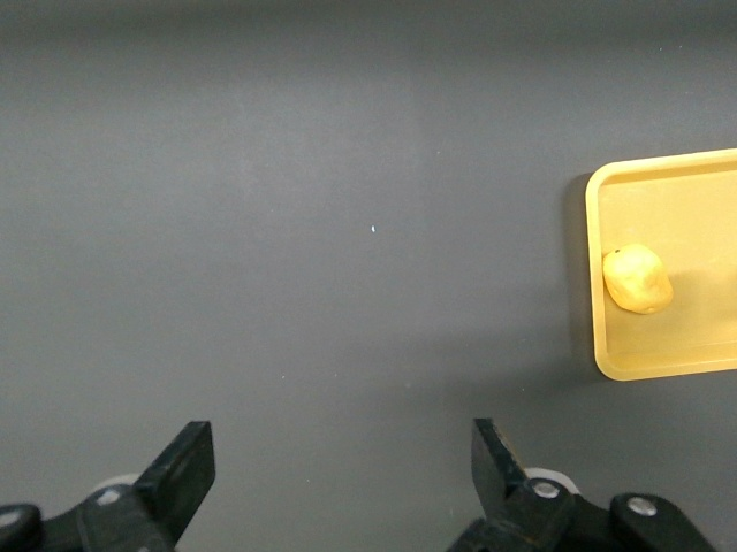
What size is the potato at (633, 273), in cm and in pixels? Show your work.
True size ~ 8.2 cm
Endpoints: (621, 249), (652, 312)
Size in the image = sqrt((652 - 621)**2 + (312 - 249)**2) = 70 px
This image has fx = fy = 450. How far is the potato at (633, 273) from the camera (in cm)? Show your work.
Distance from the camera = focal length * true size / size in the image = 450 * 8.2 / 70 = 52.7 cm
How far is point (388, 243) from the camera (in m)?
0.551
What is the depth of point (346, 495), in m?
0.588
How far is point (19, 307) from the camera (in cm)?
56.2
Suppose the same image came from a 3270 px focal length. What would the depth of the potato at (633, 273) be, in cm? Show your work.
Distance from the camera = focal length * true size / size in the image = 3270 * 8.2 / 70 = 383.1 cm
